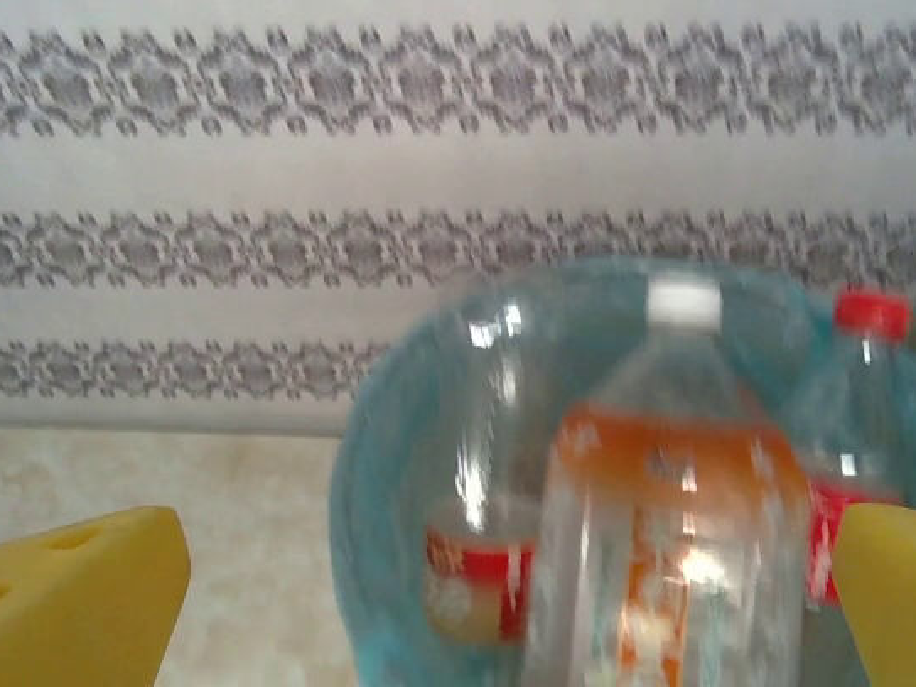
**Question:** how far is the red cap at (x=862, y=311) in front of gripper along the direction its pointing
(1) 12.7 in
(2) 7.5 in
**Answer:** 2

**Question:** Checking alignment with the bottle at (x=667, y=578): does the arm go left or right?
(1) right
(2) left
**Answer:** 1

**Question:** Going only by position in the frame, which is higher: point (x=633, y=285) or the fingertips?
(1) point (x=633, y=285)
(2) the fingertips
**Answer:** 1

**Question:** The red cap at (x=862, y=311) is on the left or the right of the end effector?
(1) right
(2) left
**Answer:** 1

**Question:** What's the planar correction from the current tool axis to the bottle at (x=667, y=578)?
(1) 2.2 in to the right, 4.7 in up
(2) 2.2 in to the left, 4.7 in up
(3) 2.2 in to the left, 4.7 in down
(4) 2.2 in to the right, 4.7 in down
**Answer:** 4

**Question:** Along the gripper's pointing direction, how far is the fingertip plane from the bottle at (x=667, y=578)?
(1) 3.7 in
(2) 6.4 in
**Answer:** 1

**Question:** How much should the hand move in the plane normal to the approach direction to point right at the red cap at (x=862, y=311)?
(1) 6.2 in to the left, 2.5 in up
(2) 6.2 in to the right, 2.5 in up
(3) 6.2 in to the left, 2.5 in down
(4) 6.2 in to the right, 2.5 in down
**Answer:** 4

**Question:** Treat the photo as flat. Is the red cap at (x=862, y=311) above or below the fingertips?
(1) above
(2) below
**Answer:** 1

